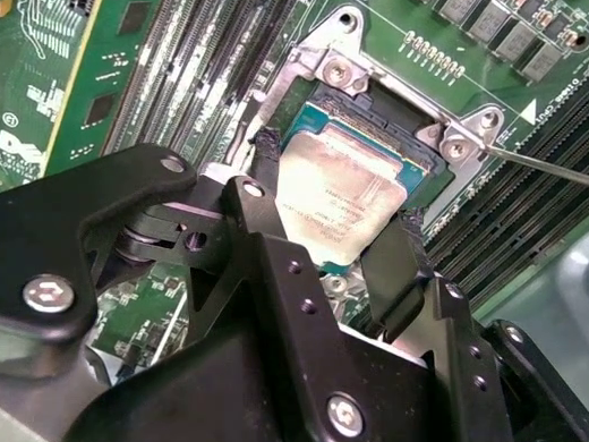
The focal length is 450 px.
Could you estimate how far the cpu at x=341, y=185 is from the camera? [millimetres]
Around 145 mm.
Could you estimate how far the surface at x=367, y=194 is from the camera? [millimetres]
Around 147 mm.
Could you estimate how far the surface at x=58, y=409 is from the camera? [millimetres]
Around 57 mm.
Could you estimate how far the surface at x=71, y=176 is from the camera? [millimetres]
Around 84 mm.
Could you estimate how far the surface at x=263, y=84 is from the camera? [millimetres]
Around 144 mm.
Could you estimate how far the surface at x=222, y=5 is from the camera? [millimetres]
Around 131 mm.
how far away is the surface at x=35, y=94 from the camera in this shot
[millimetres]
Depth: 151 mm.
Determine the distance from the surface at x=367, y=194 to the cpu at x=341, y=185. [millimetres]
That's roughly 9 mm.
